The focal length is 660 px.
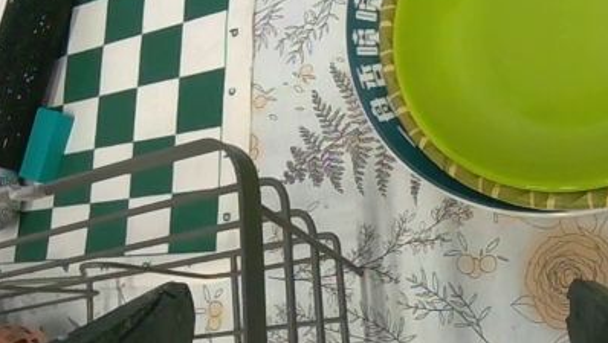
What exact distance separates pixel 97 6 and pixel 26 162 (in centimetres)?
11.9

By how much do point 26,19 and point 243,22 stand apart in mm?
169

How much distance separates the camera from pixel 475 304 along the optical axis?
28.8 cm

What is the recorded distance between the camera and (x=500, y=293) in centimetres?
28.2

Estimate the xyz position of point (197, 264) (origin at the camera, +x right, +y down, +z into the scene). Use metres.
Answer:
(-0.060, 0.054, 0.386)

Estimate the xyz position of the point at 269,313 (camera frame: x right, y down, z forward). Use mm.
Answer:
(-17, 76, 351)

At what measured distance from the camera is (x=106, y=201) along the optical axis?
44.2cm

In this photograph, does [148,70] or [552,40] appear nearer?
[552,40]

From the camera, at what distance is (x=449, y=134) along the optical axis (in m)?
0.26

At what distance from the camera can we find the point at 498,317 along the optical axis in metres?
0.28

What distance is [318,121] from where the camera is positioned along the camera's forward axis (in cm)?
36.0

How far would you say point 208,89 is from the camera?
41.0cm

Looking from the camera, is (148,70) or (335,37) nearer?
(335,37)

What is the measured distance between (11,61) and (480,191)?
0.35 metres

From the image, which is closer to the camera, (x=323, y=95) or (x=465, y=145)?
(x=465, y=145)

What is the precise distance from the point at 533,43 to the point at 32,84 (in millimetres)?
351

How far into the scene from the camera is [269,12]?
39.7cm

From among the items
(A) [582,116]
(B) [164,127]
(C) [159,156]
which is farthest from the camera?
(B) [164,127]

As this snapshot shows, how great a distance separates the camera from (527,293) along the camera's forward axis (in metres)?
0.28

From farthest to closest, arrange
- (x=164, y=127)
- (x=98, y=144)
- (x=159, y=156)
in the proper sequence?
1. (x=98, y=144)
2. (x=164, y=127)
3. (x=159, y=156)

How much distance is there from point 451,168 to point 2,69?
0.34 m

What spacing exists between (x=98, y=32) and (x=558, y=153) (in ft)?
1.15

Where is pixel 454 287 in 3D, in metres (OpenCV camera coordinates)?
(0.069, 0.053, 0.295)
